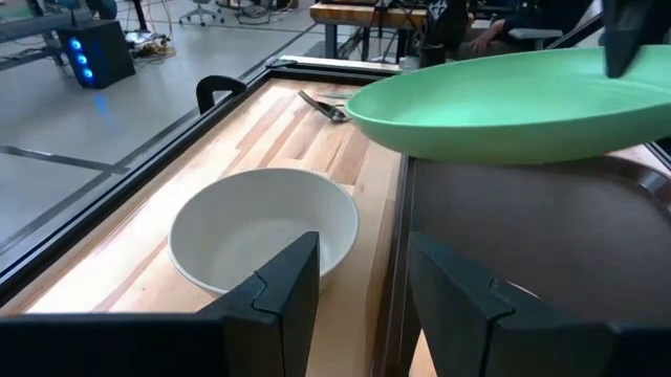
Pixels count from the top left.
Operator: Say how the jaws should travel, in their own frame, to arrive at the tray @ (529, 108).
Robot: right by 158 millimeters / up by 23 millimeters / forward by 208 millimeters
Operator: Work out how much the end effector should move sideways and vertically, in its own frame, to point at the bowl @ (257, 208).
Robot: left by 102 millimeters / down by 95 millimeters
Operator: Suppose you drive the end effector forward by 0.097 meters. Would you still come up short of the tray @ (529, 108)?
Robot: yep
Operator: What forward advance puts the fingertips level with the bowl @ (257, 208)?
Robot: around 259 millimeters
